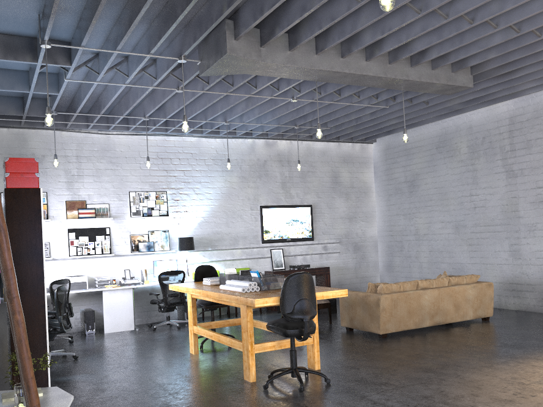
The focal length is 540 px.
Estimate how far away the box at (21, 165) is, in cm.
467.7
